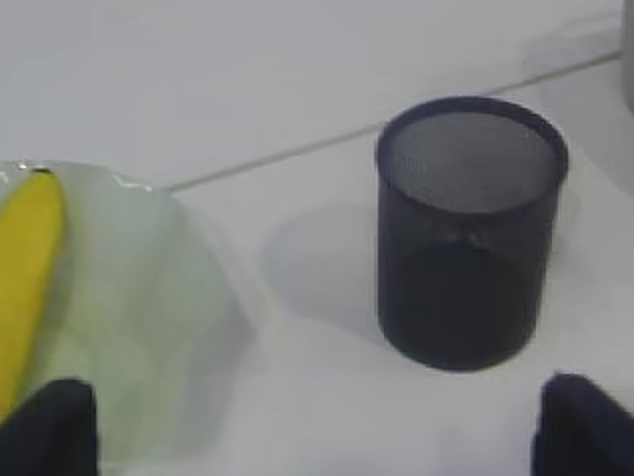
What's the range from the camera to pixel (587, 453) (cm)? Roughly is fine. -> 10 cm, roughly.
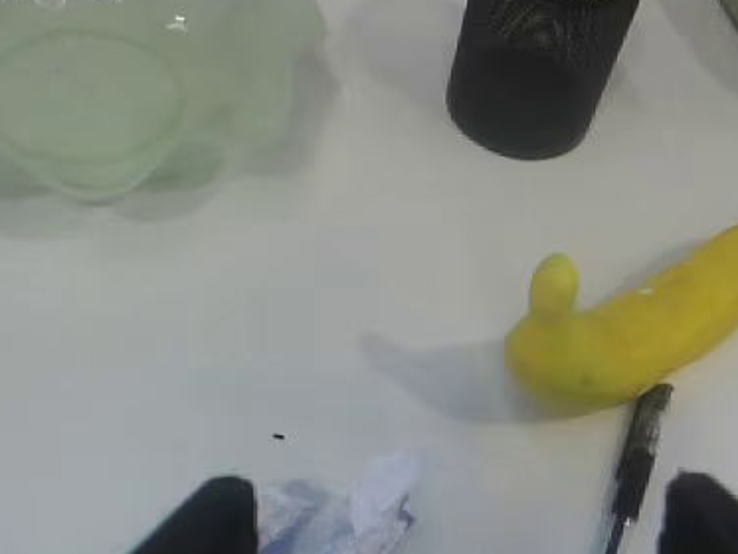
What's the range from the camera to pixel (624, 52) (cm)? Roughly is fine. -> 56 cm, roughly.
